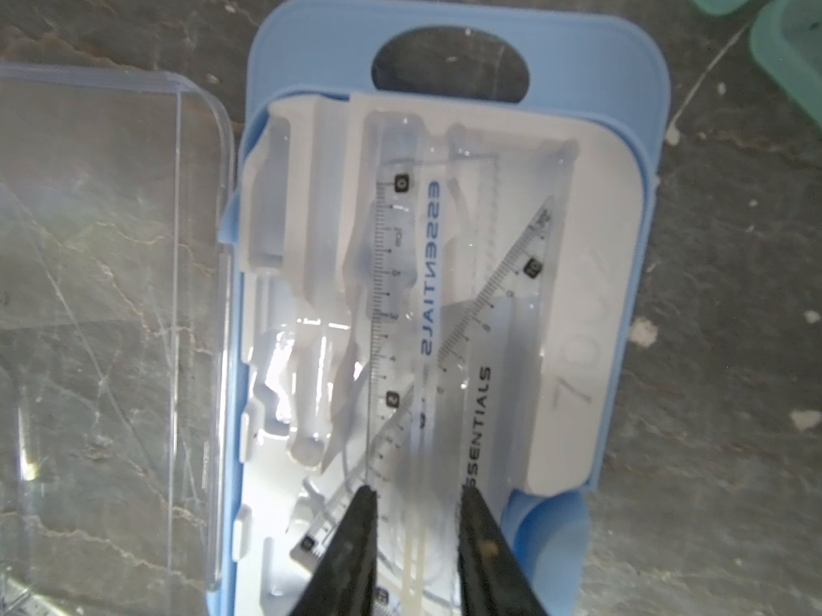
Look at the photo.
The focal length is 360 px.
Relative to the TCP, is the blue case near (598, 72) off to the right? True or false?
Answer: true
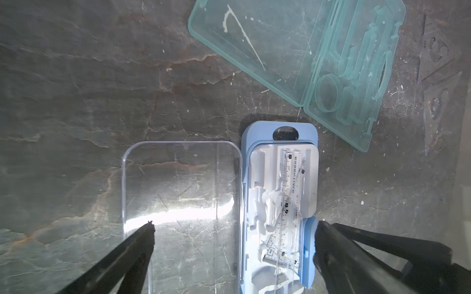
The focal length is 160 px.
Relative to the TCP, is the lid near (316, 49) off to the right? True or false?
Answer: true
